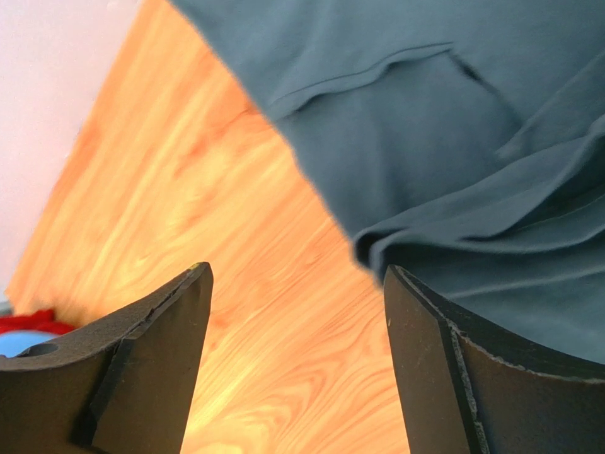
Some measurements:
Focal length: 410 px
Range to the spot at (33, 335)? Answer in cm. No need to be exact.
About 37 cm.
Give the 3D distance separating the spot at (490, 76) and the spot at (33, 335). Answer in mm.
About 419 mm.
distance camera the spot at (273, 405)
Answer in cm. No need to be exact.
About 28 cm.
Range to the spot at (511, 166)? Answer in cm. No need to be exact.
About 19 cm.
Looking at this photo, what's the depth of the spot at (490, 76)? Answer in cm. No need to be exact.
About 20 cm.
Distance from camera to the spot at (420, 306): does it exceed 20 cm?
No.
